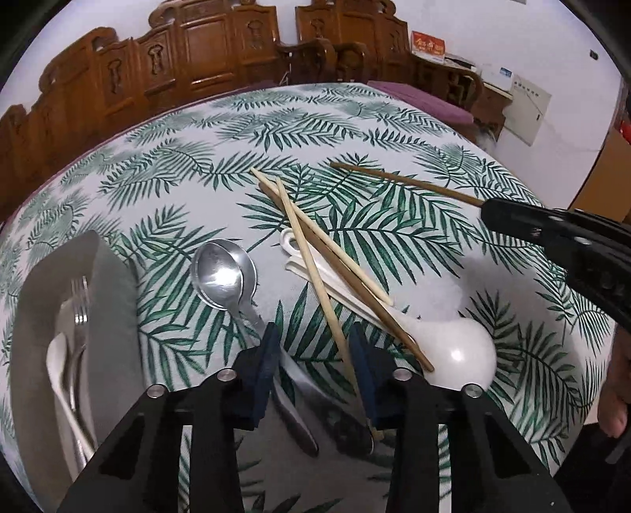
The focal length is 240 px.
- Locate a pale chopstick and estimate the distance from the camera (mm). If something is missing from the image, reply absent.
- (316,284), 154 mm
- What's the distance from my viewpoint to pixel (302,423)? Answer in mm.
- Roughly 111 mm
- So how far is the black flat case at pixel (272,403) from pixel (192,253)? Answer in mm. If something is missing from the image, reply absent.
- absent
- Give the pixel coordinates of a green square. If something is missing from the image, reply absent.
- absent
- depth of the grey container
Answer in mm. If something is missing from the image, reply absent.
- Roughly 115 mm
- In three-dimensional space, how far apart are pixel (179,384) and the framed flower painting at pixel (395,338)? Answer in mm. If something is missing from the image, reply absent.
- absent
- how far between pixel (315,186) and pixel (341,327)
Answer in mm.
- Roughly 141 mm
